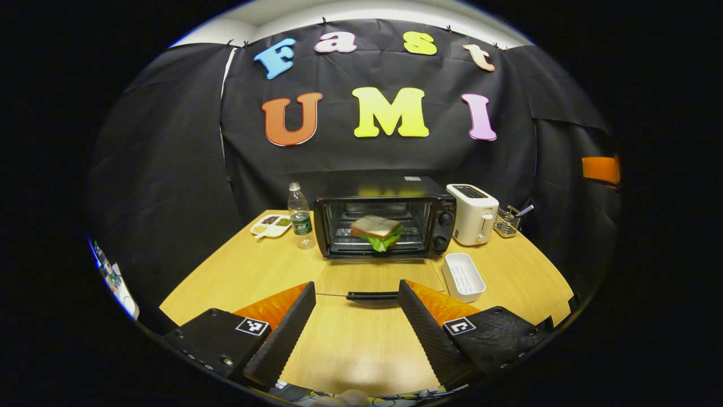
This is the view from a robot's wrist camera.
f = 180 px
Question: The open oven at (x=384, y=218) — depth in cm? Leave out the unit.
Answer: 50

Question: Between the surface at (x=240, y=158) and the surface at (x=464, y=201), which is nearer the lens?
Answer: surface at (x=464, y=201)

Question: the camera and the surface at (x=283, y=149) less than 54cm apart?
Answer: No.

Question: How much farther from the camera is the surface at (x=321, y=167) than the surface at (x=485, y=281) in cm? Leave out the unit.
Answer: 47

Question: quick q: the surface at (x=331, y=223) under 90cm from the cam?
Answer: Yes.

